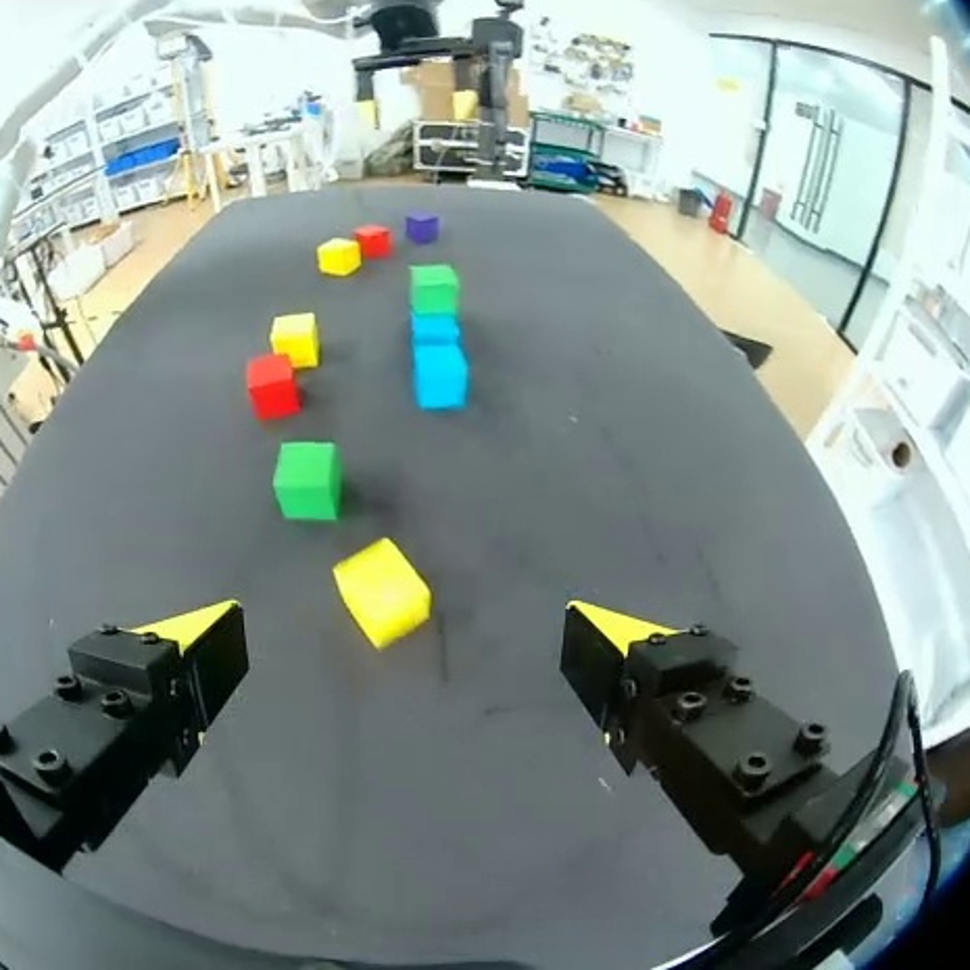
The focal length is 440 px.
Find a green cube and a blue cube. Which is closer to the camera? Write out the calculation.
Green cube: pixel (307, 480), depth ≈ 21.7 cm
Blue cube: pixel (441, 364), depth ≈ 28.3 cm
Compare the depths: 21.7 < 28.3
Closer: green cube
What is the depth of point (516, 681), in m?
0.178
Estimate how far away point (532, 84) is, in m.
2.937
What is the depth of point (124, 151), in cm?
313.9
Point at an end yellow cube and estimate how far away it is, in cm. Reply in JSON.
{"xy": [338, 255], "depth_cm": 42.0}
